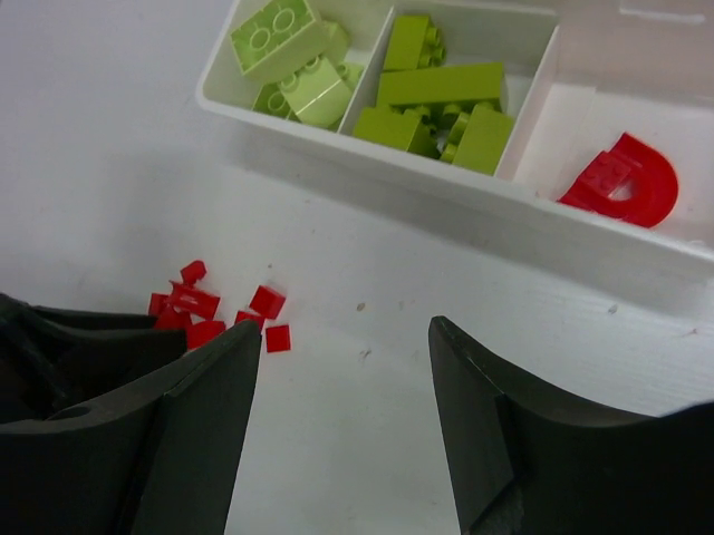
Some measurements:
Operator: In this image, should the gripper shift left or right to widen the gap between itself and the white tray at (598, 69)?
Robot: left
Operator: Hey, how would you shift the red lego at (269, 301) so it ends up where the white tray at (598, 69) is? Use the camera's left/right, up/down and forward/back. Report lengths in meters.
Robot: 0.173 m to the right; 0.118 m up; 0.057 m back
